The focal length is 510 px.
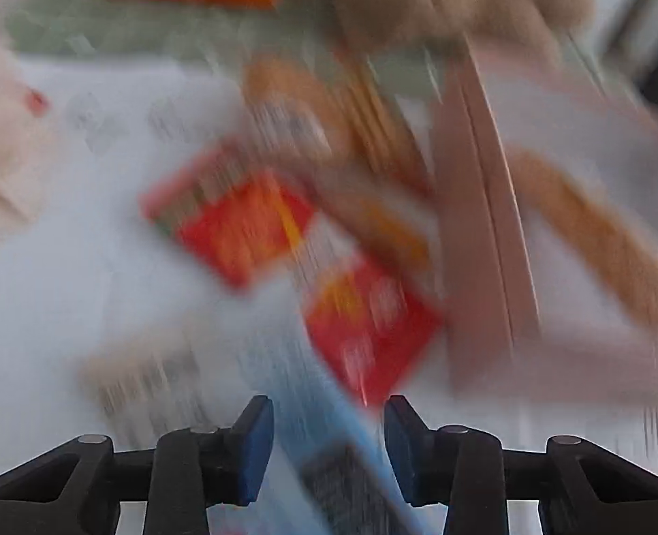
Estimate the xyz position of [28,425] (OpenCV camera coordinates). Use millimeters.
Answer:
(-121, 63, 172)

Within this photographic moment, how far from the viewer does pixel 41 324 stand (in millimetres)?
197

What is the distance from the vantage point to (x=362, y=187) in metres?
0.264

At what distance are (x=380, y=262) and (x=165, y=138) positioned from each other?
0.140 meters

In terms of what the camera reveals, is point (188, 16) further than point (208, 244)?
Yes

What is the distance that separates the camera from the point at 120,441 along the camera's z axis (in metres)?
0.179

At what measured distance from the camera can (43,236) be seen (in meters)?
0.221

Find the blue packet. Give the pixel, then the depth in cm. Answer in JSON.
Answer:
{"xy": [330, 448], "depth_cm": 19.5}

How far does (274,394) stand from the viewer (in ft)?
0.672

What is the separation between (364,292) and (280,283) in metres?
0.038

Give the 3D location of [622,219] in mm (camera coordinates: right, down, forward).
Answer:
(151, -26, 230)

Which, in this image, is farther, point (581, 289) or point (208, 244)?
point (581, 289)

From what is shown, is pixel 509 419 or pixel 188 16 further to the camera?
pixel 188 16

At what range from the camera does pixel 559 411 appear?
0.744 ft

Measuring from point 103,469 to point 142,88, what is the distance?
0.887ft

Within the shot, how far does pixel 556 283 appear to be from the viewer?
10.72 inches

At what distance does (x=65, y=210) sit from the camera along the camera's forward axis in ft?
0.759

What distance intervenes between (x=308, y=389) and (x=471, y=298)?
8.2 centimetres
